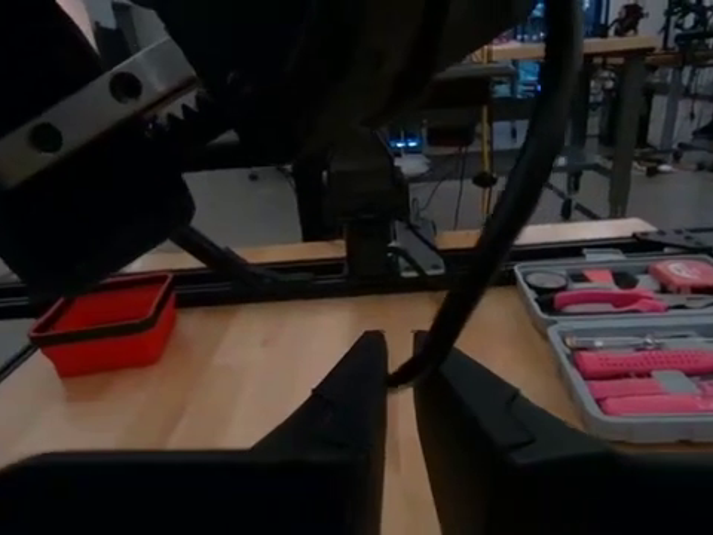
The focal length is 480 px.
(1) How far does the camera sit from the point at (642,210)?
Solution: The camera is separated from the point at (642,210) by 282.8 centimeters.
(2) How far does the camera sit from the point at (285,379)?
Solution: The camera is separated from the point at (285,379) by 41.4 centimeters.
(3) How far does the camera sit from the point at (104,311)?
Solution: The camera is separated from the point at (104,311) by 50.1 centimeters.
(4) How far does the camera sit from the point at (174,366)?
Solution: The camera is separated from the point at (174,366) by 44.9 centimeters.
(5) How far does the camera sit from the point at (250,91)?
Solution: The camera is separated from the point at (250,91) by 8.9 centimeters.
